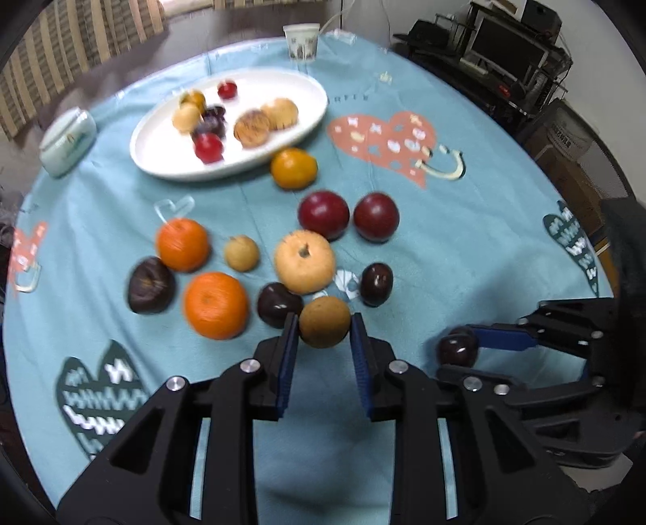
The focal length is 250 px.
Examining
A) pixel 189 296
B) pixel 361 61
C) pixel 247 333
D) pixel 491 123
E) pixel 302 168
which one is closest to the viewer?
pixel 189 296

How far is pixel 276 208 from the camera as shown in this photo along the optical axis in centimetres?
21.6

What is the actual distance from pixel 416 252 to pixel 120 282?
272 mm

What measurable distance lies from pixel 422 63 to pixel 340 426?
132.1 centimetres

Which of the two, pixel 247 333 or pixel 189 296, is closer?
pixel 189 296

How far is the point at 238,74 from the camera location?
11.84 inches

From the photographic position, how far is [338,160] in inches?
9.71

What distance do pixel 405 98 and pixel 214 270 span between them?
14.23 inches

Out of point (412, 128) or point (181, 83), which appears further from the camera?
point (181, 83)

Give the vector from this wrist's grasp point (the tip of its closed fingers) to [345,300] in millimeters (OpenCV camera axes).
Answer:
(17, -2, 53)

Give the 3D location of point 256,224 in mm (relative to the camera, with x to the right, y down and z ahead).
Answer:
(-56, -27, 207)

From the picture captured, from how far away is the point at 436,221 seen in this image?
22.2cm

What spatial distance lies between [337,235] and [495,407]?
0.162m

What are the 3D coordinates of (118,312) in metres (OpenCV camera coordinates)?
(-0.180, 0.050, 0.159)

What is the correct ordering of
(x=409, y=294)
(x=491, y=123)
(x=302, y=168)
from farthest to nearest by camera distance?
(x=491, y=123) > (x=302, y=168) > (x=409, y=294)

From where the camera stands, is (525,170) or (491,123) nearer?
(525,170)

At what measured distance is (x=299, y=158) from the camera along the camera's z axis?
208mm

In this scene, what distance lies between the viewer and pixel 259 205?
0.707 feet

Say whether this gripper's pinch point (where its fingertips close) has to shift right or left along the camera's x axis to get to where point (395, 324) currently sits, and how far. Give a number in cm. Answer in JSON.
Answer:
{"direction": "right", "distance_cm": 5.5}

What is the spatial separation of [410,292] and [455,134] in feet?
0.844

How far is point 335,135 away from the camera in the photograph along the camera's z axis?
26.5cm

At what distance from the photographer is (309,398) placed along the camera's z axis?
14.8 centimetres

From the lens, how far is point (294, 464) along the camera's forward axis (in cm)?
12.3

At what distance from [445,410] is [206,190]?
9.86 inches

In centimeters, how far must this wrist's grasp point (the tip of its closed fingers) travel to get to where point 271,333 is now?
5.7

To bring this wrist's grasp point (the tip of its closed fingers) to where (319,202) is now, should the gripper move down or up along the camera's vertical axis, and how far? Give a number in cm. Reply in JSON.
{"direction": "up", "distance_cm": 7.5}

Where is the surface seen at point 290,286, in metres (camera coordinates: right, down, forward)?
(-0.021, 0.020, 0.164)
